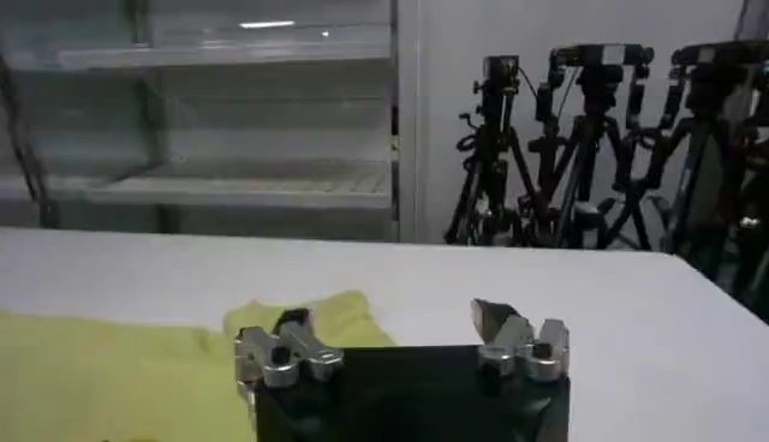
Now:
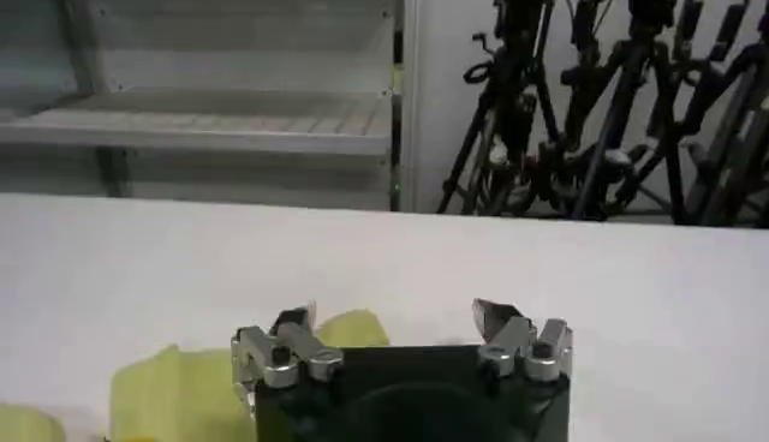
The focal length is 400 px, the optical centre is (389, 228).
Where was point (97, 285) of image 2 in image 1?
[198, 280]
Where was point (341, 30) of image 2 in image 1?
[357, 111]
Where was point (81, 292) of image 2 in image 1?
[190, 283]
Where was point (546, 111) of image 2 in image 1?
[522, 172]
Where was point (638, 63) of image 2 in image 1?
[594, 133]
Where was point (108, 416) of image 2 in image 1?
[218, 332]
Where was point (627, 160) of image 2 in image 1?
[597, 210]
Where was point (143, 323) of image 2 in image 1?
[228, 297]
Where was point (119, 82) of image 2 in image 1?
[180, 154]
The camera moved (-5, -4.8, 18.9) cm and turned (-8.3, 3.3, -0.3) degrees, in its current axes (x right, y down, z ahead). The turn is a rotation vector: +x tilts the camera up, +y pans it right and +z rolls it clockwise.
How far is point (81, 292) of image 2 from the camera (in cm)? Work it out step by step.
In image 1: (190, 283)
Lens distortion: small
With the camera's turn undone = (190, 283) rotated by (8.3, -3.3, 0.3) degrees = (162, 224)
Disparity in x = 162 - 81 = 81 px
Pixels from centre = 162 - 389 = -227 px
Depth = (focal length × move right - pixels from centre × move ahead) / disparity = (400 × (-5) - (-227) × 18.9) / 81 = (-2000 - (-4290.3)) / 81 = 2290.3 / 81 = 28.3 cm
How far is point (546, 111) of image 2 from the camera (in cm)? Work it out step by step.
In image 1: (522, 172)
Lens distortion: small
With the camera's turn undone = (522, 172) rotated by (8.3, -3.3, 0.3) degrees = (501, 113)
Disparity in x = 501 - 546 = -45 px
Pixels from centre = 501 - 389 = 112 px
Depth = (focal length × move right - pixels from centre × move ahead) / disparity = (400 × (-5) - 112 × 18.9) / (-45) = (-2000 - 2116.8) / (-45) = -4116.8 / (-45) = 91.5 cm
